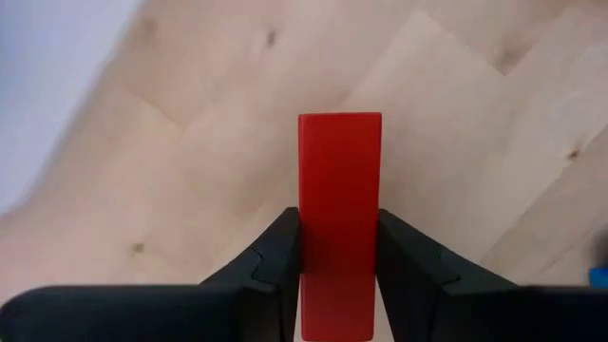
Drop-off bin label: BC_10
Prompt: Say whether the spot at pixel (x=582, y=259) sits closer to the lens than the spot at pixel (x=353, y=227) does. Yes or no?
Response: no

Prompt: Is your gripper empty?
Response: No

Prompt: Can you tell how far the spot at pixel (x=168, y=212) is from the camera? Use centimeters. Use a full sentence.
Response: The distance from the camera to the spot at pixel (x=168, y=212) is 13.9cm.

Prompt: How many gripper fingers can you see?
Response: Two

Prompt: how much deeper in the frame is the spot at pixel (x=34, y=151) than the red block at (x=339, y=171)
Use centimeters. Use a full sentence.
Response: Subtracting the depth of the red block at (x=339, y=171) from that of the spot at pixel (x=34, y=151) gives 4.3cm.

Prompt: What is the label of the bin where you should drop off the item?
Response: BC_10

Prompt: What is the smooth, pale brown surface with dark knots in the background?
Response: A wooden surface

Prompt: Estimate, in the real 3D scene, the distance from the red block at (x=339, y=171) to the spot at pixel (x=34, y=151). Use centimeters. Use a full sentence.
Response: The segment joining the red block at (x=339, y=171) and the spot at pixel (x=34, y=151) has a length of 13.8cm.

